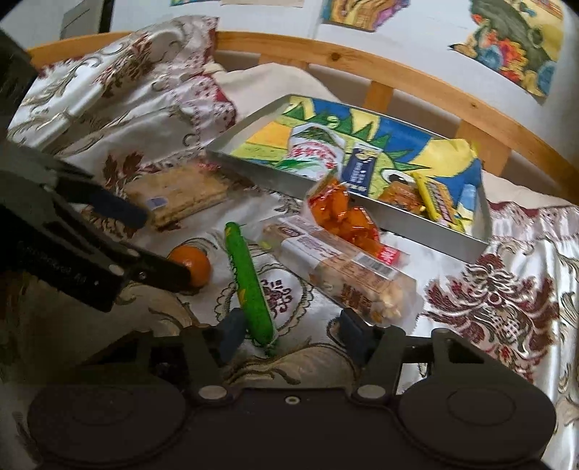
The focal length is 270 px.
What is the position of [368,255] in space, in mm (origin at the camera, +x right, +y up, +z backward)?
(56, -4, -194)

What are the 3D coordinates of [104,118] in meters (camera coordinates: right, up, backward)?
(-0.315, 0.220, -0.333)

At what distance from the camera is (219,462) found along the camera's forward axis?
0.116 ft

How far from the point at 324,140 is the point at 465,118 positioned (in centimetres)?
29.0

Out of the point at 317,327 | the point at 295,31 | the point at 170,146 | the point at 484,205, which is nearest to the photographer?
the point at 317,327

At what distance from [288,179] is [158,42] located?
15.98 inches

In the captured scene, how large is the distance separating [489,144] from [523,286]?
32.0 cm

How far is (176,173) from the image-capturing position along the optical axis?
0.890ft

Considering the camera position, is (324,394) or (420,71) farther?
(420,71)

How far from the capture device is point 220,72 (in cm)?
46.4

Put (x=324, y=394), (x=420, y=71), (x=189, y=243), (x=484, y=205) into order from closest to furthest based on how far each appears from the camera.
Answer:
1. (x=324, y=394)
2. (x=189, y=243)
3. (x=484, y=205)
4. (x=420, y=71)

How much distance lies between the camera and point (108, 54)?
0.312 meters

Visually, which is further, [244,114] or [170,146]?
[244,114]

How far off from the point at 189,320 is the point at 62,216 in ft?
0.311

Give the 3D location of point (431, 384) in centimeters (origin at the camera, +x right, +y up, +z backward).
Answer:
(3.4, -3.3, -5.4)

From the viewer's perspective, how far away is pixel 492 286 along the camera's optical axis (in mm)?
226

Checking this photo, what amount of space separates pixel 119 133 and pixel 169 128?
79 mm

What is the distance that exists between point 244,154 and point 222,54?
413 millimetres

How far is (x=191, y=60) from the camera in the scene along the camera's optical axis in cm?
44.7

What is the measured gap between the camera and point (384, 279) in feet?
0.560

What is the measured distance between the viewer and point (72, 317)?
11.8cm

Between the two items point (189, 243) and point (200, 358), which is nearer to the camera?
point (200, 358)

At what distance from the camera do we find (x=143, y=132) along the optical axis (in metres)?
0.292
